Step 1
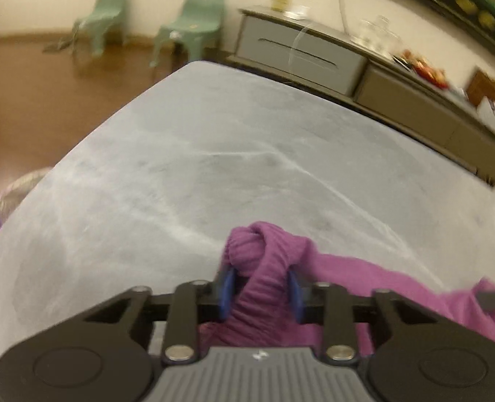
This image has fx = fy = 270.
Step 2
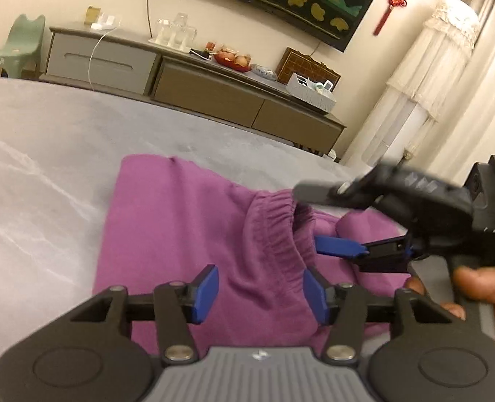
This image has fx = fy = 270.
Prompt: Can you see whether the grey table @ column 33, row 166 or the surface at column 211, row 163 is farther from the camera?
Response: The surface at column 211, row 163.

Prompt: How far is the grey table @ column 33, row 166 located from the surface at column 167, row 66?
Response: Approx. 113.4 cm.

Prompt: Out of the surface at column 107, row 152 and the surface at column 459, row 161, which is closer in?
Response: The surface at column 107, row 152.

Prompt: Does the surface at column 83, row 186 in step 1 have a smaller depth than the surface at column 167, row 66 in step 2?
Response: Yes.

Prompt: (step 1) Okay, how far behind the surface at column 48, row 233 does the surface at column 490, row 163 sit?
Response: Approx. 90.5 cm.

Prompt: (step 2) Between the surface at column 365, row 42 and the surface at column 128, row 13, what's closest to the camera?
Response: The surface at column 128, row 13.

